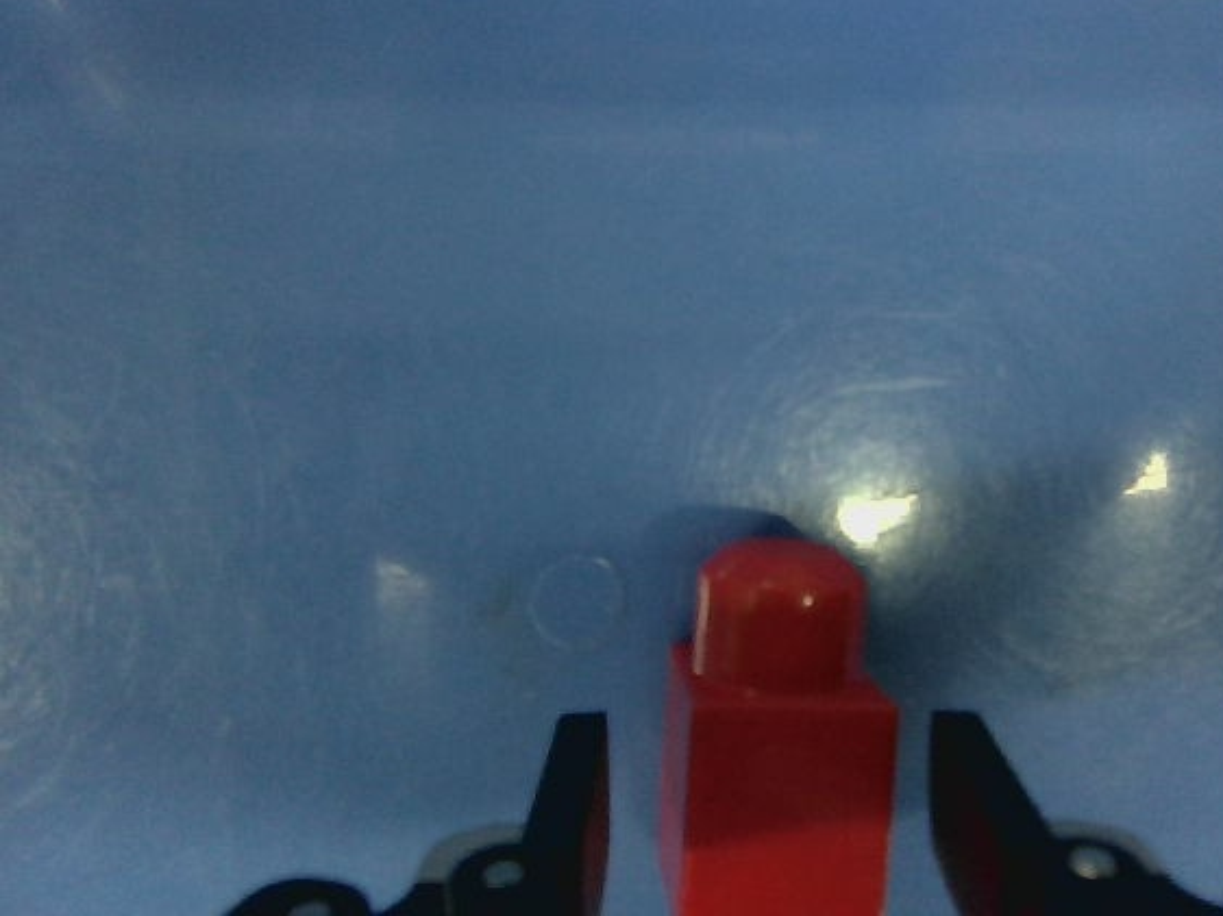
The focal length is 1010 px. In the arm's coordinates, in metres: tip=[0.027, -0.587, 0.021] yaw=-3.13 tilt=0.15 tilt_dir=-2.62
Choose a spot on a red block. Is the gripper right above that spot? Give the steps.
Red block: pixel (780, 743)
Spot straight below the gripper: (780, 759)
Gap right in the image ≈ -0.003 m
Gap up in the image ≈ 0.009 m
Image right, in the arm's axes = (cos(yaw), sin(yaw)) = (cos(-3.13), sin(-3.13)) = (-1.000, -0.012)
Image up, in the arm's axes = (-sin(yaw), cos(yaw)) = (0.012, -1.000)
Move = gap right × image right + gap up × image up = -0.003 × (-1.000, -0.012) + 0.009 × (0.012, -1.000) = (0.003, -0.009) m
New position = tip + move = (0.027, -0.587) + (0.003, -0.009) = (0.030, -0.596) m
Length of the move = √(0.003² + (-0.009)²) = 0.009 m
Lined up (within 0.02 m)? 0.009 < 0.02, so yes
